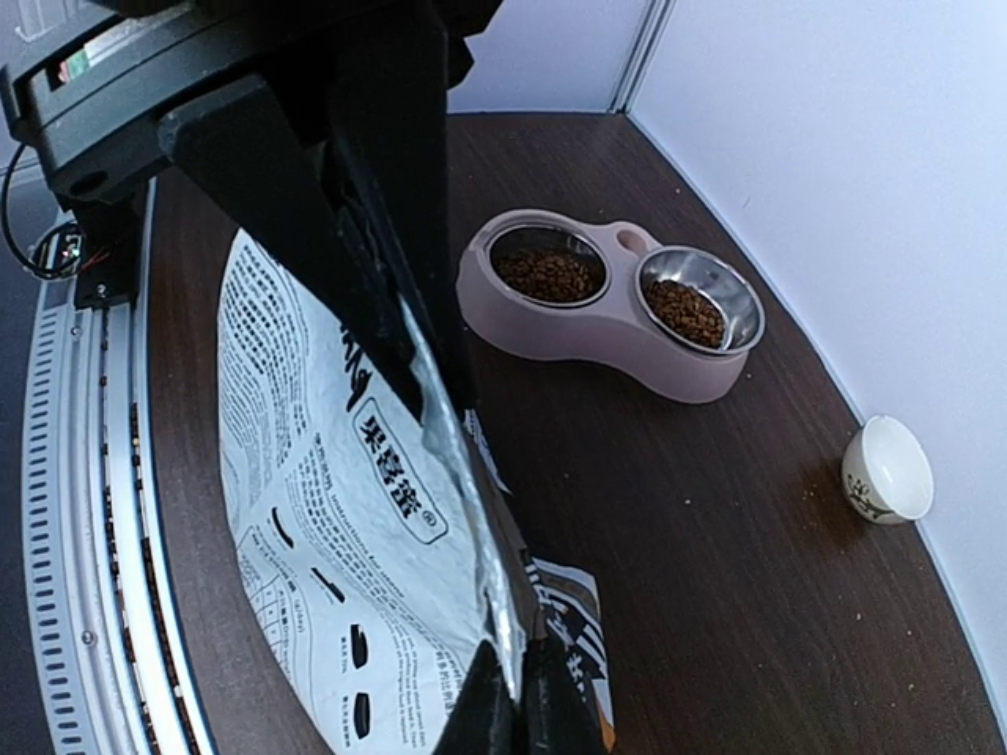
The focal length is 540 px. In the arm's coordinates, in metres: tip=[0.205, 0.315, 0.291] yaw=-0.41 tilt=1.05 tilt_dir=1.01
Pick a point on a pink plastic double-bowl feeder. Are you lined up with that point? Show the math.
Pink plastic double-bowl feeder: pixel (609, 329)
Where the gripper would land if it went straight down: (420, 689)
Gap right in the picture ~ 0.145 m
Gap up in the picture ~ 0.295 m
Picture right, in the arm's axes = (cos(yaw), sin(yaw)) = (cos(-0.41), sin(-0.41)) = (0.917, -0.399)
Picture up, in the arm's axes = (-sin(yaw), cos(yaw)) = (0.399, 0.917)
Move = gap right * picture right + gap up * picture up = 0.145 * (0.917, -0.399) + 0.295 * (0.399, 0.917) = (0.251, 0.213) m
Target = tip + move = (0.205, 0.315) + (0.251, 0.213) = (0.456, 0.528) m
Distance to move = sqrt(0.251**2 + 0.213**2) = 0.329 m
Lined up (within 0.02 m)? 0.329 >= 0.02, so no
